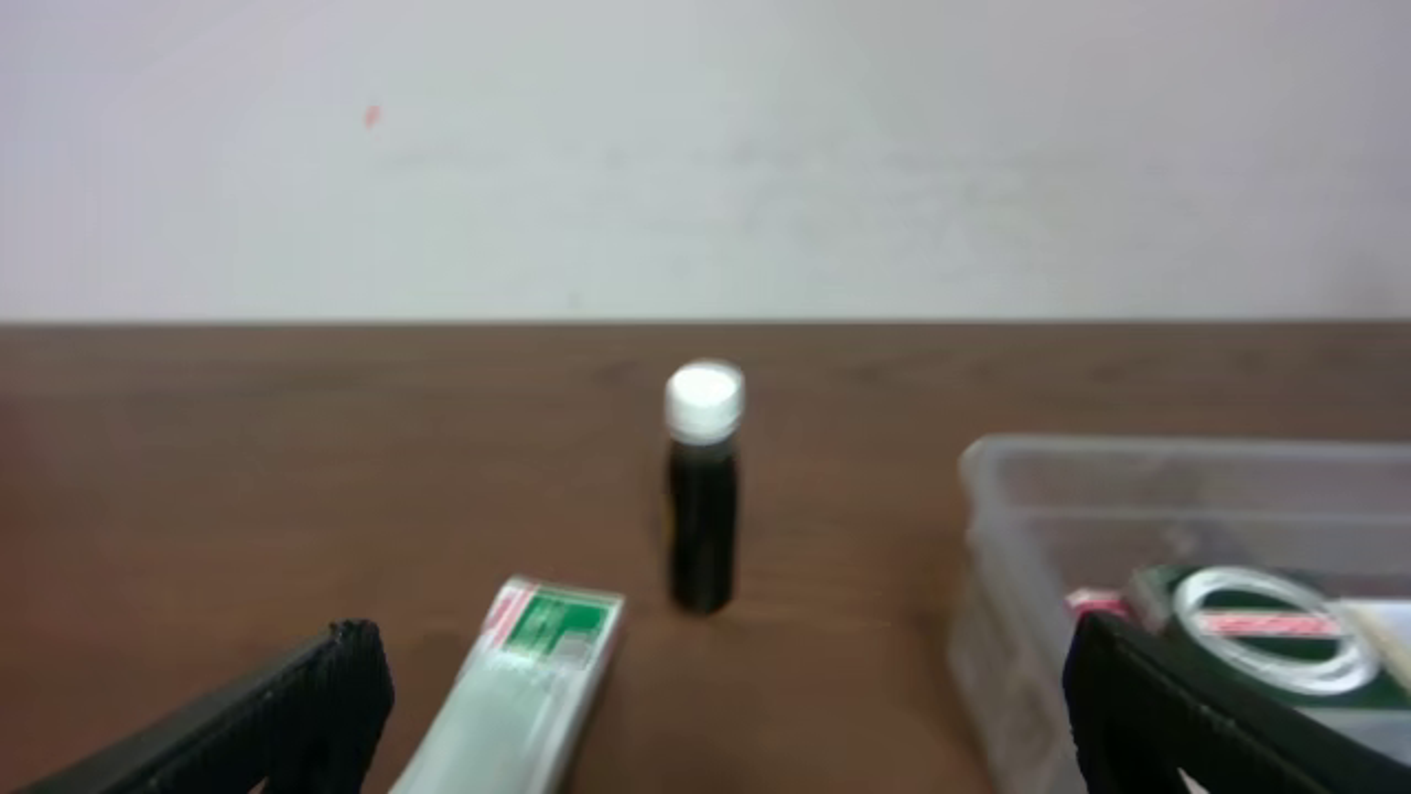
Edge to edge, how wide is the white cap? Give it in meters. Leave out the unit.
0.03
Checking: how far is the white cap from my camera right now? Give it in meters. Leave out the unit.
0.30
